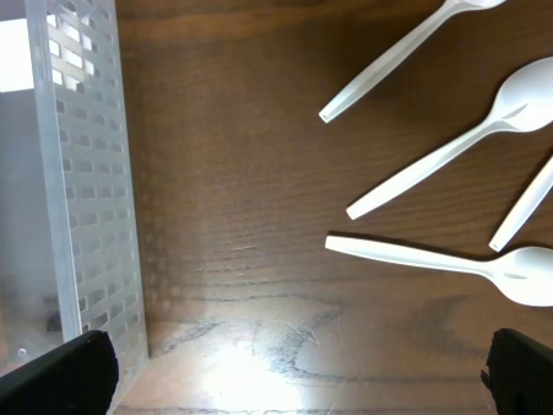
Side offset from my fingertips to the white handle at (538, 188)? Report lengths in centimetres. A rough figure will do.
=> Right by 15 cm
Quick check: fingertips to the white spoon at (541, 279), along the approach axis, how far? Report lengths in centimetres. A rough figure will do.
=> 14 cm
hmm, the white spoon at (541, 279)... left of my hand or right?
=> Right
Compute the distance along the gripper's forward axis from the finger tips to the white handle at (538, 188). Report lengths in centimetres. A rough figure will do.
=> 16 cm
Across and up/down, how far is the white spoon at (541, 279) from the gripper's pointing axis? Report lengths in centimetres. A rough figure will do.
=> Right by 15 cm / down by 7 cm
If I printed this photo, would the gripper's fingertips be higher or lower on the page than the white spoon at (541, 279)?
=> Lower
